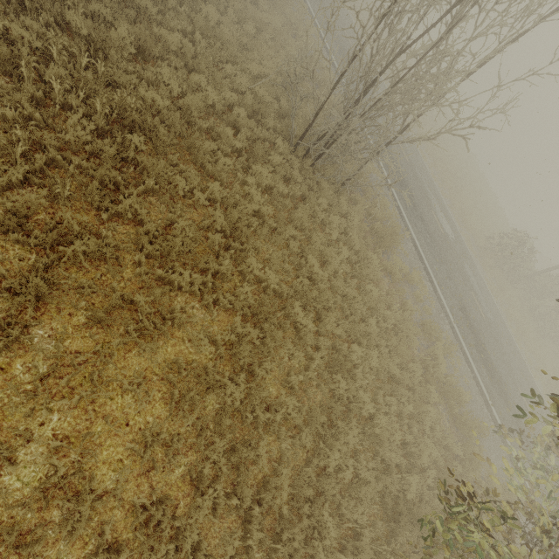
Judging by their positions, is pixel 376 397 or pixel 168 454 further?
pixel 376 397

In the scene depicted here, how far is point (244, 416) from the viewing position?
5.40 meters

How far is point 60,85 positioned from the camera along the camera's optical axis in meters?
5.65

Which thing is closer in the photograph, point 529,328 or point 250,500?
point 250,500

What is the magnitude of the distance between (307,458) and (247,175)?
732cm

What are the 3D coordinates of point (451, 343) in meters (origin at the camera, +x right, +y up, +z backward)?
(7.10, -2.65, -11.55)

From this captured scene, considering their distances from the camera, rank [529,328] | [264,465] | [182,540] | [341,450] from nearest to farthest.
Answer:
1. [182,540]
2. [264,465]
3. [341,450]
4. [529,328]

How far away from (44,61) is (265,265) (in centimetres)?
627

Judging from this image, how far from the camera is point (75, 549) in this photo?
3.60 metres

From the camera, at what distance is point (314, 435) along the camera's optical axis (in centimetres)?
636

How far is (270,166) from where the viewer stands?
8.63 meters

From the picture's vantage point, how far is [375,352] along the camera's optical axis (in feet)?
26.1

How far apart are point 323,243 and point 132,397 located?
6.75 m

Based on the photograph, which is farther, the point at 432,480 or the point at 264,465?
the point at 432,480

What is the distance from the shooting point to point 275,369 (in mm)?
6414

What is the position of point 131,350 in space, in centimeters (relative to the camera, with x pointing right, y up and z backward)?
(-256, -123, -484)

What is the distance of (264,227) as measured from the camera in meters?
7.47

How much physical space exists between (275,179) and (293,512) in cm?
821

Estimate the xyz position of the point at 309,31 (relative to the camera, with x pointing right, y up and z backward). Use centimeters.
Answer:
(170, 1394, -1573)

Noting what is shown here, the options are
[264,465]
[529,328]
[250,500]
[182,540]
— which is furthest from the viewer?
[529,328]

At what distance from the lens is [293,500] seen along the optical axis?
17.3 ft

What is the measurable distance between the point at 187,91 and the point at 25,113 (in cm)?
419

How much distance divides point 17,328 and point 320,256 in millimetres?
6940
